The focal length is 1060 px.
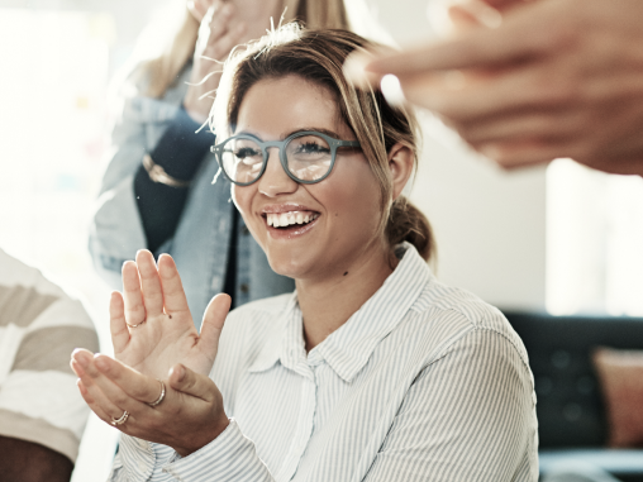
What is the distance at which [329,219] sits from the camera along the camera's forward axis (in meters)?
1.38

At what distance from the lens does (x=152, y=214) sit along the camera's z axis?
6.32 feet

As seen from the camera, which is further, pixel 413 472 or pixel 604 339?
pixel 604 339

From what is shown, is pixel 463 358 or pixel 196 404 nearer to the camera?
pixel 196 404

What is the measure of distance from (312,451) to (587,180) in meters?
4.25

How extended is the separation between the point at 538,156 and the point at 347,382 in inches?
32.0

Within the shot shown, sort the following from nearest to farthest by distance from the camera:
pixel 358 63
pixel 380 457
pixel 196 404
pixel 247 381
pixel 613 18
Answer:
pixel 613 18, pixel 358 63, pixel 196 404, pixel 380 457, pixel 247 381

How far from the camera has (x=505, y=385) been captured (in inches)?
48.6

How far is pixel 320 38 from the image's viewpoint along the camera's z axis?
145cm

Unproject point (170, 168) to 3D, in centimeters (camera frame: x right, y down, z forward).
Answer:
(-27, -13, 190)

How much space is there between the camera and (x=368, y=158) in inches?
55.2

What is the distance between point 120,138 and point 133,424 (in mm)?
1060

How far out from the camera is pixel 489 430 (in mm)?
1195

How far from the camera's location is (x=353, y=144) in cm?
139

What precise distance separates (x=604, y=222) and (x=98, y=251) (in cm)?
373

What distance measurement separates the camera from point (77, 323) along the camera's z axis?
172cm

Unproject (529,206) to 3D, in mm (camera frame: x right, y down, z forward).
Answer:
(930, -151, 4882)

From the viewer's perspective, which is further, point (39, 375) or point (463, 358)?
point (39, 375)

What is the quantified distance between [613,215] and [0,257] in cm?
398

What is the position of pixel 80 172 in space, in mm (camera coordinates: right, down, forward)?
(-947, -269, 4121)

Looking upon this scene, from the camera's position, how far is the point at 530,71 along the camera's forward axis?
1.71 feet

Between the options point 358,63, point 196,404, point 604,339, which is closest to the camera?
point 358,63

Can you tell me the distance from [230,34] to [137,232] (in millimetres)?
397
